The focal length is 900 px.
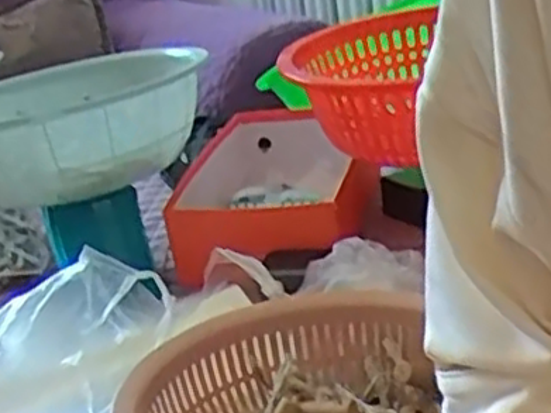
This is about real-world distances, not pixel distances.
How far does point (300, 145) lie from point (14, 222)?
15.99 inches

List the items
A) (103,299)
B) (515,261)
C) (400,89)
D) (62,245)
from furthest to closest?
1. (62,245)
2. (400,89)
3. (103,299)
4. (515,261)

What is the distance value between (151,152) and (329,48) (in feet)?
0.911

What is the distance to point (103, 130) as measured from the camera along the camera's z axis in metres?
0.839

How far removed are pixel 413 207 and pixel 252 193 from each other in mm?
191

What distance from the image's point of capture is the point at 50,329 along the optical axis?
70.1 cm

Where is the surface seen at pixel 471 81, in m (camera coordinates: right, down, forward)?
(0.066, -0.042, 0.308)

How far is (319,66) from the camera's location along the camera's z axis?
3.500ft

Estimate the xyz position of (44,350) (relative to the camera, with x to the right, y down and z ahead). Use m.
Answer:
(-0.184, 0.114, 0.708)

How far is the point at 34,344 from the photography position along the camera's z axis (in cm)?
70.1

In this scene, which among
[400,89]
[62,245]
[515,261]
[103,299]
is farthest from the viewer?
[62,245]

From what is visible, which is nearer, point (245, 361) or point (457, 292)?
point (457, 292)

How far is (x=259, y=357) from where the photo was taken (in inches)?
28.05

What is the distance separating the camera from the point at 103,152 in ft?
2.804

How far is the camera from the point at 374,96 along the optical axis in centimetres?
87.7

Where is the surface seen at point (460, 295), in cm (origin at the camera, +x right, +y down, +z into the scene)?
(6.9, 3.3, 33.7)

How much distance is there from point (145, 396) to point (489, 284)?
1.177 feet

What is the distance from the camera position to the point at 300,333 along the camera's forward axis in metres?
0.723

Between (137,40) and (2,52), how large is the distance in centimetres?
35.5

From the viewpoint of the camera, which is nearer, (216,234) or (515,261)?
(515,261)

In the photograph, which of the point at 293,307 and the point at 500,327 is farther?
the point at 293,307

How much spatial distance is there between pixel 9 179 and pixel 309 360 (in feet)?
1.137

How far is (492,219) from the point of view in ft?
1.029
